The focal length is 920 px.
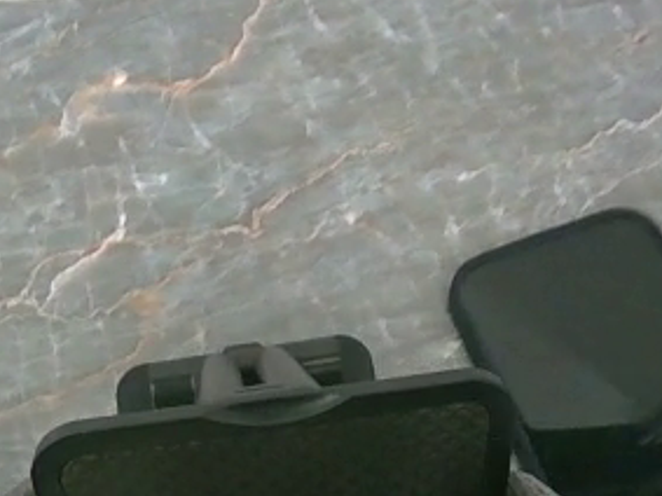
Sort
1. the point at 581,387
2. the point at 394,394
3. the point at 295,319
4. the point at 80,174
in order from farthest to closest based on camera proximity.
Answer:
the point at 80,174, the point at 295,319, the point at 581,387, the point at 394,394

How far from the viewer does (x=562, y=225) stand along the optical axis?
0.312 m

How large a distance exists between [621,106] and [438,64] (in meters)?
0.068

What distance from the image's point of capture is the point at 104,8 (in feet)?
1.210

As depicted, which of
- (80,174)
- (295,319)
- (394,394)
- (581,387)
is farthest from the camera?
(80,174)

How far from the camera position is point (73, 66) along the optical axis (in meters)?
0.357

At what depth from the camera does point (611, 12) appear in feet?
1.196

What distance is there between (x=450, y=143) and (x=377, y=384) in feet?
0.735

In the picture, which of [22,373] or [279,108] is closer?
[22,373]

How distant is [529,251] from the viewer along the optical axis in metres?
0.307

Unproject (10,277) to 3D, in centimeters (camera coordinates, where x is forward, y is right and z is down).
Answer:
(31.7, -11.2, 1.0)

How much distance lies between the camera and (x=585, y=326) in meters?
0.294

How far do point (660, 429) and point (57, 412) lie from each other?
7.57 inches

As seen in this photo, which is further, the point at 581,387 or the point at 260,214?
the point at 260,214

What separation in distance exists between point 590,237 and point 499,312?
0.136 ft

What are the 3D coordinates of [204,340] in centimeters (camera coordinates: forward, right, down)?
(30.7, -4.3, 3.2)

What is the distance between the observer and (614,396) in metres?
0.284

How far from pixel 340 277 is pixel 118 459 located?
197 mm

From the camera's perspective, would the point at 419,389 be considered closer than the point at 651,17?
Yes

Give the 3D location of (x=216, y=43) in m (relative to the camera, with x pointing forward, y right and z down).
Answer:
(0.361, -0.044, -0.077)

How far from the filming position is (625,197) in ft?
1.080

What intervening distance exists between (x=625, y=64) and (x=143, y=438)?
284 mm

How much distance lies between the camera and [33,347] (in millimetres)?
306
